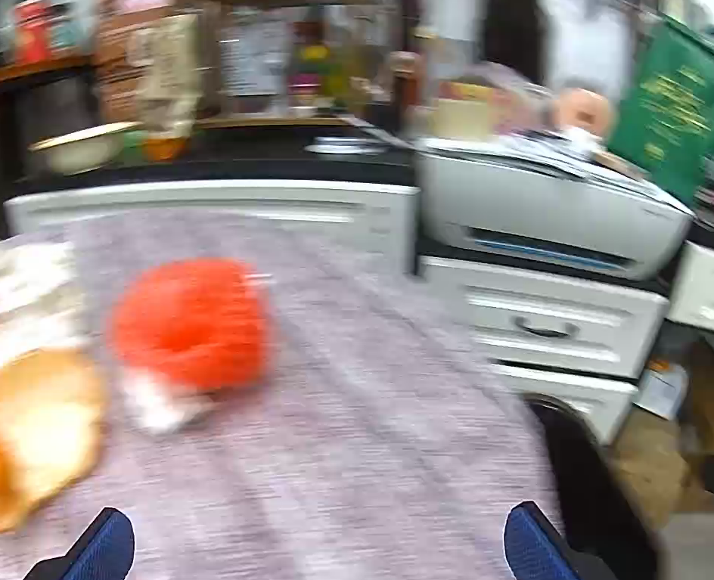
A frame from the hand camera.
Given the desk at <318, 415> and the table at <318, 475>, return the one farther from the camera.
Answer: The desk.
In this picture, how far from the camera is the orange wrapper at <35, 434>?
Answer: 188 millimeters.
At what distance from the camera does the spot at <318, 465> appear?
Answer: 215 millimeters.
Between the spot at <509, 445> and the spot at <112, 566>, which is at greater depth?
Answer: The spot at <509, 445>.
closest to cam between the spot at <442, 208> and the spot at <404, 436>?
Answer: The spot at <404, 436>.
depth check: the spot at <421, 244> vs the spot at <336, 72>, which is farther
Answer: The spot at <336, 72>.
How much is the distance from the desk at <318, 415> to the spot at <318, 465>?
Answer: 37 millimeters.
